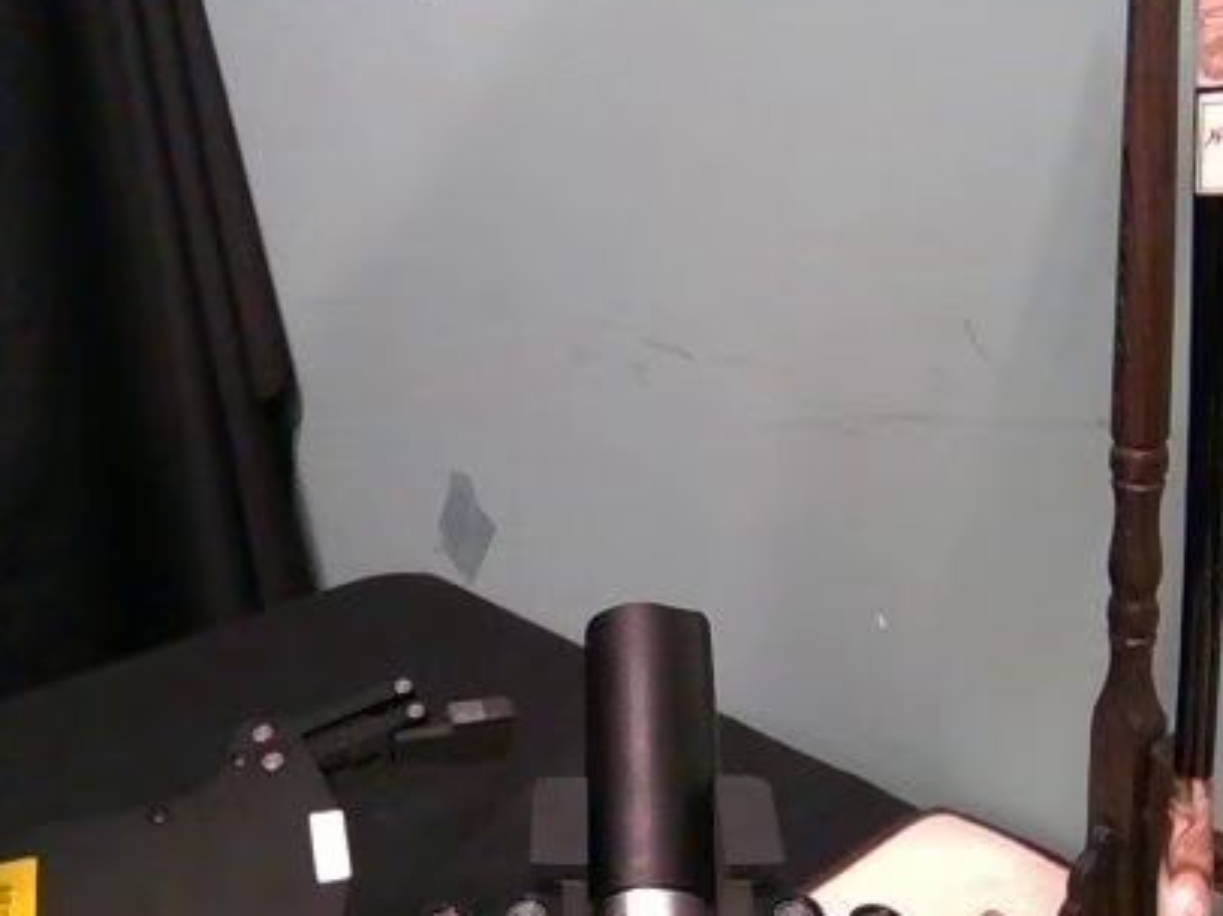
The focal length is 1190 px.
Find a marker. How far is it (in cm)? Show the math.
Pixel: (649, 715)
Edge pixels: (588, 831), (715, 831)
Size in the image = 715 − 588 = 127 px
Real size ≈ 1.7 cm
Depth = focal length × real size / size in the image = 1190 × 1.7 / 127 = 15.9 cm
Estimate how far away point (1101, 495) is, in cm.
42.5
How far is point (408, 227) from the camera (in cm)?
74.3
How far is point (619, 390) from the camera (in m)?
0.618
